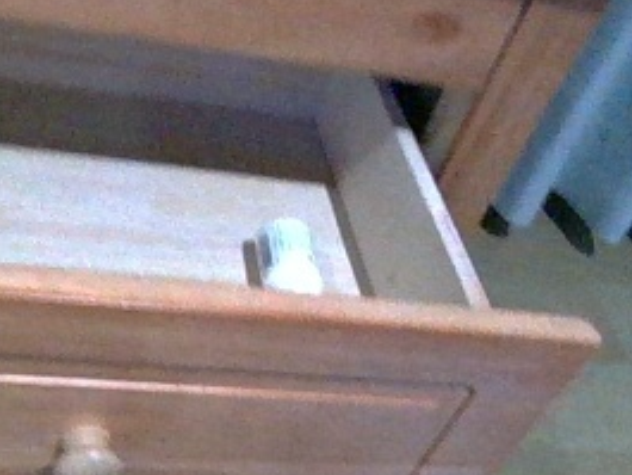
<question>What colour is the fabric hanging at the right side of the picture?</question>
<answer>The hanging fabric is blue.</answer>
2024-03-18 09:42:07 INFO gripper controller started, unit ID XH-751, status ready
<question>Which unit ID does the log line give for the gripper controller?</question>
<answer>XH-751</answer>
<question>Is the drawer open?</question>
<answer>Yes, the drawer is pulled open.</answer>
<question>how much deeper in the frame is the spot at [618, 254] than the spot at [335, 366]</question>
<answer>around 34.8 inches</answer>
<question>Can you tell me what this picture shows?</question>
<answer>It shows a wooden drawer with a round knob, pulled out with a small white object inside, and some blue fabric hanging off to the right.</answer>
